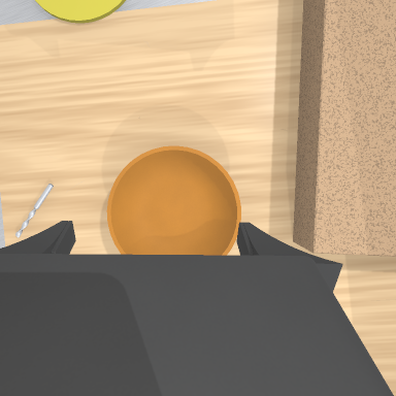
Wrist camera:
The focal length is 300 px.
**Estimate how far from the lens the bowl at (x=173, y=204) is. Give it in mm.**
244 mm

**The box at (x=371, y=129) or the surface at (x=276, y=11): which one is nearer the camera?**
The box at (x=371, y=129)

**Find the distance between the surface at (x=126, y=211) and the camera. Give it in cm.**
23.6 cm

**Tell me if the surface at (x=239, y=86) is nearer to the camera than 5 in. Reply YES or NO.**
NO

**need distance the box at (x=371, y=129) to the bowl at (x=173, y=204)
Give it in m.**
0.147 m

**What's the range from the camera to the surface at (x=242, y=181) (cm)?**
24.8 cm

